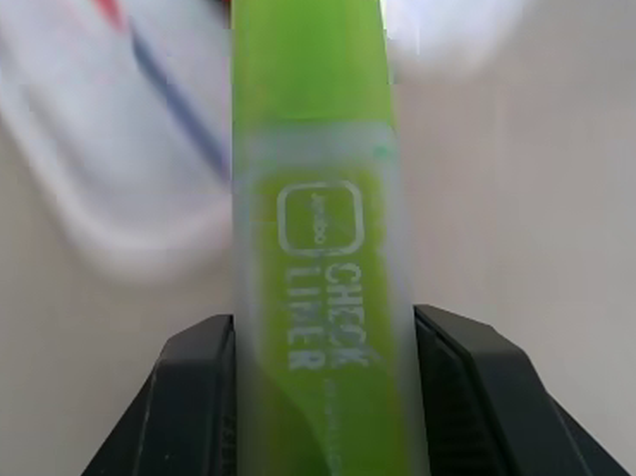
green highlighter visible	yep
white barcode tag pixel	white barcode tag not found
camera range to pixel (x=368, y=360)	81 mm
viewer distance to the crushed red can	not visible
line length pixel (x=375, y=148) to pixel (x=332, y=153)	6 mm
